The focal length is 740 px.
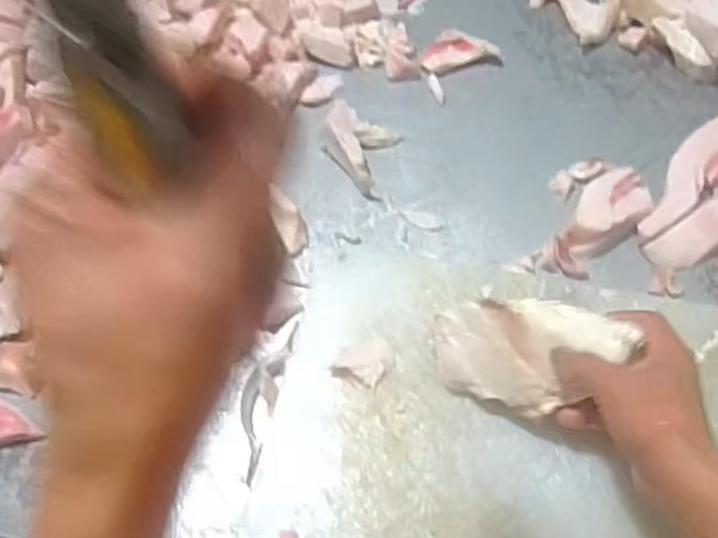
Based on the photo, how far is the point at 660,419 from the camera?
0.424 m

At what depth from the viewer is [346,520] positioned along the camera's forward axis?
551 mm

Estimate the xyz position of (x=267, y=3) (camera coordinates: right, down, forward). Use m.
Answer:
(-0.094, -0.278, 0.790)

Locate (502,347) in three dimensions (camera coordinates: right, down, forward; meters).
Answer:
(0.108, 0.059, 0.543)

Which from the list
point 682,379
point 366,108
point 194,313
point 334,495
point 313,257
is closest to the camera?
point 194,313

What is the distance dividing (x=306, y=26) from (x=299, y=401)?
404 millimetres

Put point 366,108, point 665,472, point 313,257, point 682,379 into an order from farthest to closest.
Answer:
1. point 366,108
2. point 313,257
3. point 682,379
4. point 665,472

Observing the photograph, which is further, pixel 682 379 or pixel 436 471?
pixel 436 471

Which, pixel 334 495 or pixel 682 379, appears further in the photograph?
pixel 334 495

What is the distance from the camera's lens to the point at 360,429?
0.582m

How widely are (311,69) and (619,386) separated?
18.89 inches

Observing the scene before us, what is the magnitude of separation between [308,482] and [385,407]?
0.083m

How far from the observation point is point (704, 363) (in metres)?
0.577

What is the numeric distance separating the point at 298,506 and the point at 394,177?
317mm

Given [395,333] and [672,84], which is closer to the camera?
[395,333]

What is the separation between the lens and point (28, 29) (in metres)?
0.749

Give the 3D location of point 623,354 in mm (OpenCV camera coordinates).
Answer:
(180, 58, 488)

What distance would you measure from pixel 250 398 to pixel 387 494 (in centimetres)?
14.0

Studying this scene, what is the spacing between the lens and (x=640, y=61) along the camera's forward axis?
0.743 m

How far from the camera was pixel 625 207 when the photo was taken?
638 millimetres

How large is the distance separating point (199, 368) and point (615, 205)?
1.692 feet

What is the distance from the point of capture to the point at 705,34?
2.289ft

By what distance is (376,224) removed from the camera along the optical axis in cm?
68.7
